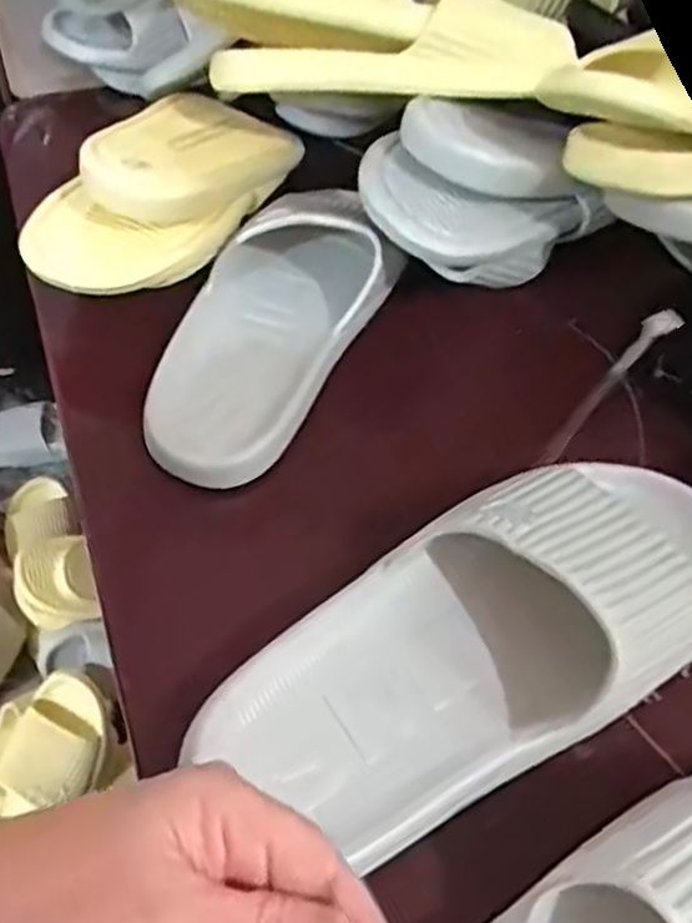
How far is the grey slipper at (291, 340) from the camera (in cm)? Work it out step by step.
Opposite edges: (357, 193), (170, 475)
Actual span across the line of sight ≈ 19.9 cm
Apparent span = √((357 - 170)² + (475 - 193)²) = 338 px
Focal length ≈ 820 px
Depth = focal length × actual span / apparent span = 820 × 19.9 / 338 = 48.3 cm
